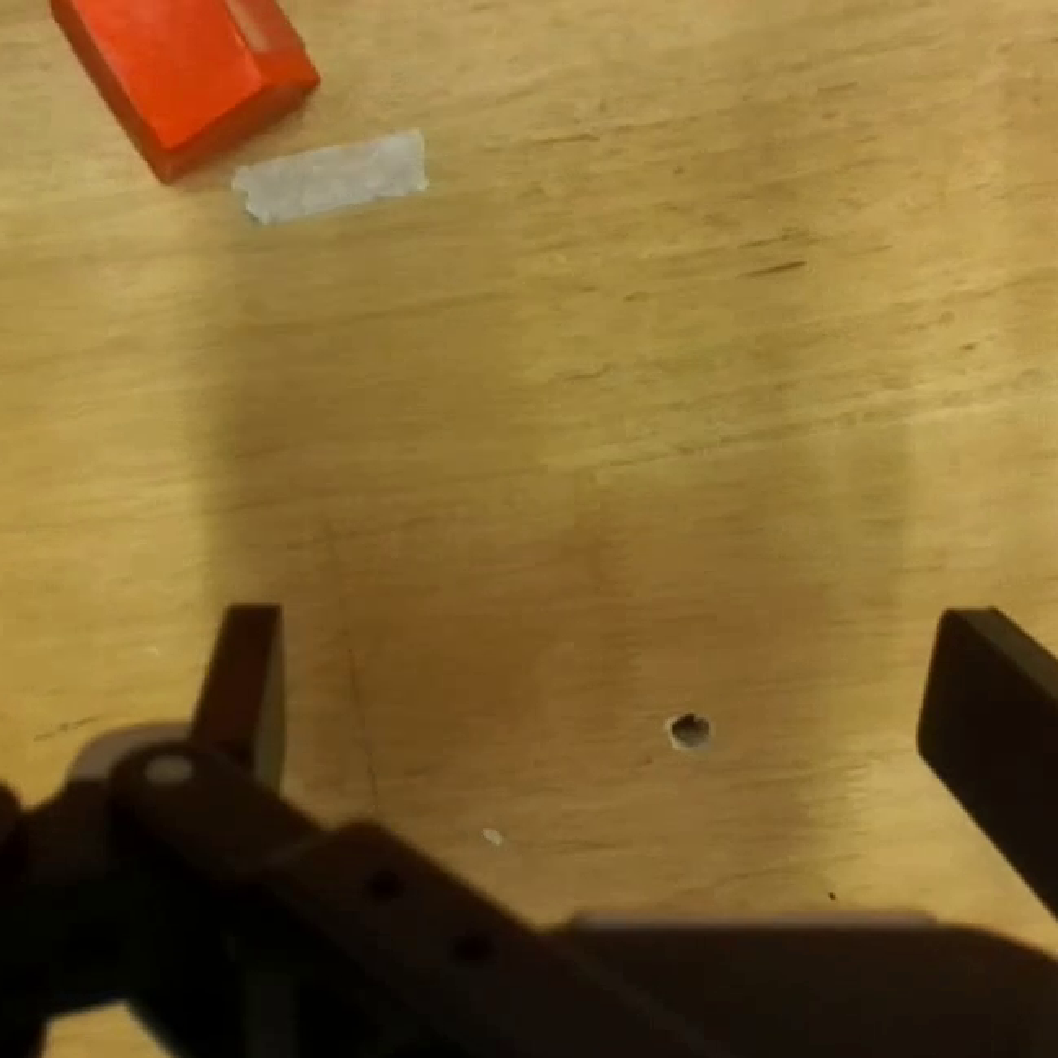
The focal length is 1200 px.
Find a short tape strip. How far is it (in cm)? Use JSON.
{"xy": [333, 178], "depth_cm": 27.0}
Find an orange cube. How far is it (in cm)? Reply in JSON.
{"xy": [186, 54], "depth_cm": 23.5}
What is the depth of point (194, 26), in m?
0.234
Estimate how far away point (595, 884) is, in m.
0.312
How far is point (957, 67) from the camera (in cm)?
26.4
